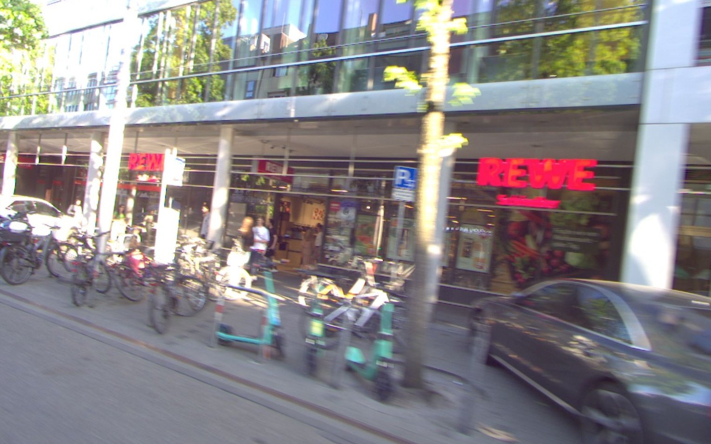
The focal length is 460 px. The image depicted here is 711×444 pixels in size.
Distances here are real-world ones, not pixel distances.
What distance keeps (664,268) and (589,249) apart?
3.85m

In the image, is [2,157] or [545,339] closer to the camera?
[545,339]

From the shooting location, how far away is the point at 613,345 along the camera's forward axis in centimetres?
408

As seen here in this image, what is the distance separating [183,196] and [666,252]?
626 inches

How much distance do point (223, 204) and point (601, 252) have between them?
9696mm

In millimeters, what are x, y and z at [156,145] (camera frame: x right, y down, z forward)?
(-7360, -2713, 16685)

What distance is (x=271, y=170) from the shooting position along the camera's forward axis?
44.9 ft

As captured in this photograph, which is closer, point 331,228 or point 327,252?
point 327,252

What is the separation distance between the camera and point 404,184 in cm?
928

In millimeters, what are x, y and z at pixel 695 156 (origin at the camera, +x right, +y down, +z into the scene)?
(6666, -1238, 9333)

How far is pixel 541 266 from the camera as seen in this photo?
11.4 meters

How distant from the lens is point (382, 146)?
40.1 ft

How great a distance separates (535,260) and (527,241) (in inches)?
19.2

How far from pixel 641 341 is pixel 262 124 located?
9761mm

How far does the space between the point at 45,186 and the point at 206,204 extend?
14011mm

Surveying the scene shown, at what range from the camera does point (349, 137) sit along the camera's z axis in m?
11.7

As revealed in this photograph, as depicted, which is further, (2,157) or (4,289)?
(2,157)

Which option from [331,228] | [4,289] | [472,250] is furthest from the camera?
[331,228]

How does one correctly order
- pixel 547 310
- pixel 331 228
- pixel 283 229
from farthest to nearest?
pixel 283 229 → pixel 331 228 → pixel 547 310

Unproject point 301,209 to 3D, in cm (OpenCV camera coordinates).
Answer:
(-322, -73, 2695)

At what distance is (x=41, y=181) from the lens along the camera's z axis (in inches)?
1005

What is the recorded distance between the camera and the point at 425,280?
537 centimetres

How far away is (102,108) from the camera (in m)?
15.7
